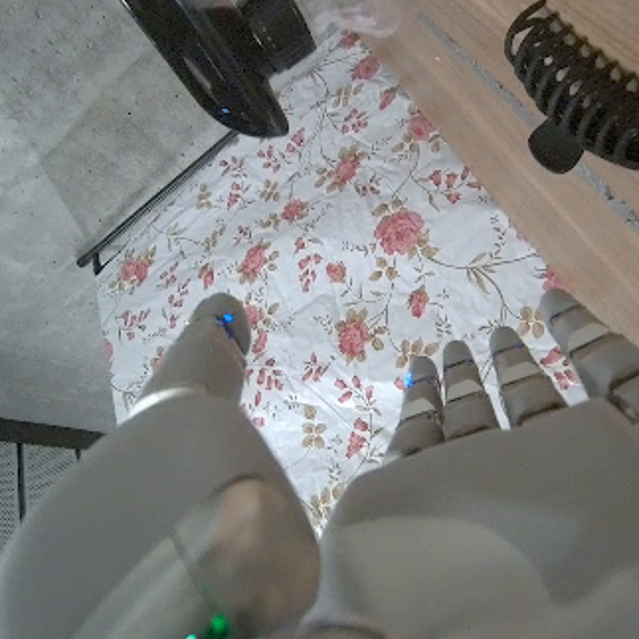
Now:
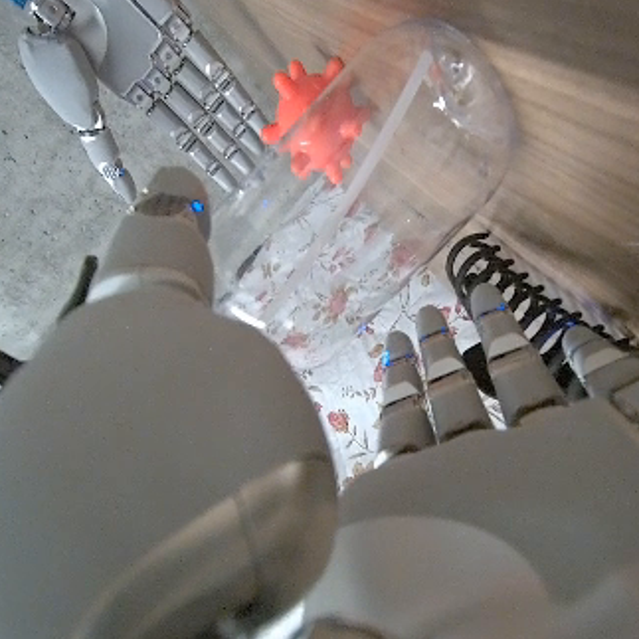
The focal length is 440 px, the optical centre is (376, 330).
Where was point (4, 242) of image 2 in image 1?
[7, 44]
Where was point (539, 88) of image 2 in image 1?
out of view
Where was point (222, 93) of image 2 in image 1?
out of view
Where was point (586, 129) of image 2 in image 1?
out of view
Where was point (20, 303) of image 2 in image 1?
[22, 118]
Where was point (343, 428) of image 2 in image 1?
[340, 278]
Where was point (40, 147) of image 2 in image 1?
out of view
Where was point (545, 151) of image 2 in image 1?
out of view
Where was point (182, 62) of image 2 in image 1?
out of view
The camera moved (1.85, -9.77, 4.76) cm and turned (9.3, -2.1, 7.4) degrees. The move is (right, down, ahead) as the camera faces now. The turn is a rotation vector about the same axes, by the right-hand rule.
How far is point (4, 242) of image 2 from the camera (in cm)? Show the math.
In image 1: (7, 44)
Lens distortion: small, but non-square pixels can throw off triangulation
Depth by eye ≈ 82.1 cm
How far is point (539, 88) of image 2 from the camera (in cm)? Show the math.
In image 1: out of view, so can't triangulate
Depth by eye ≈ 11.8 cm
